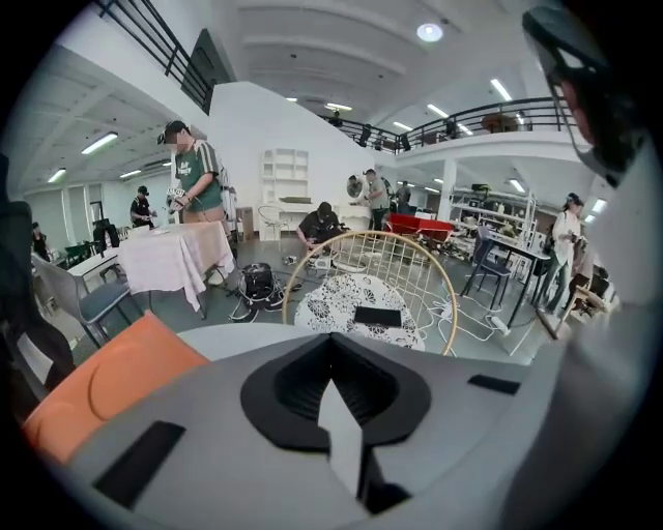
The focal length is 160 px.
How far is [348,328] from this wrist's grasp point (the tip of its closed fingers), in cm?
43.3

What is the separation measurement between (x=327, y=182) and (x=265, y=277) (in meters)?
2.723

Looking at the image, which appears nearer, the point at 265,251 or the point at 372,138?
the point at 265,251

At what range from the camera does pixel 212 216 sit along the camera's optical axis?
3.969 feet

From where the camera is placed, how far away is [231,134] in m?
2.316

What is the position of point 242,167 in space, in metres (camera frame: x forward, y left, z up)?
(2.612, 1.732, 1.876)

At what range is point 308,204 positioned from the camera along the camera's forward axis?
295.5cm

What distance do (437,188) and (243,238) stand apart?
767.1cm

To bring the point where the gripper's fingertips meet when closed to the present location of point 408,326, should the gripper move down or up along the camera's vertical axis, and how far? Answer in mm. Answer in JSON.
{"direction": "down", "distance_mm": 165}

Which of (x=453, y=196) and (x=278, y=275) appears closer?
(x=278, y=275)

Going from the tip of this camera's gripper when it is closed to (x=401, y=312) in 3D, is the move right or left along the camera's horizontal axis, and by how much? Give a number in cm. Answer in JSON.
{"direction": "right", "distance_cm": 25.3}

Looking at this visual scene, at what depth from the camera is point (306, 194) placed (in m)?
3.178

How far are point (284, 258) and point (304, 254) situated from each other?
317 millimetres

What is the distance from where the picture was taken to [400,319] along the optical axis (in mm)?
503

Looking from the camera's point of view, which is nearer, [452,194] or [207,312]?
[207,312]

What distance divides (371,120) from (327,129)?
10.880ft

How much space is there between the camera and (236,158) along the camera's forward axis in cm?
252.2

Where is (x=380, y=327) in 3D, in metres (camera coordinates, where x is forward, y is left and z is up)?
(0.486, -0.170, -0.224)

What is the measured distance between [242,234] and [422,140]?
600.4 cm

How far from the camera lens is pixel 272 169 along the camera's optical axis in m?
2.766

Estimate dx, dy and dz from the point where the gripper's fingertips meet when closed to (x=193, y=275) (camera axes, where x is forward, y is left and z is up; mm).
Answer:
(703, 882, -43)

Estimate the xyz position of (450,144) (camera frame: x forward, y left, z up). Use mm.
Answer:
(2854, -3092, 3004)

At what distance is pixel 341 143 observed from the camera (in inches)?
121.67

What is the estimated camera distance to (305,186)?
123.09 inches

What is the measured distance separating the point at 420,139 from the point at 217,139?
5910 mm

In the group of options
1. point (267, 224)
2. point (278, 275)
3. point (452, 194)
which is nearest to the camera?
point (278, 275)

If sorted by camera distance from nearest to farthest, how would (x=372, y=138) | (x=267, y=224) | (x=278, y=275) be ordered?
(x=278, y=275)
(x=267, y=224)
(x=372, y=138)
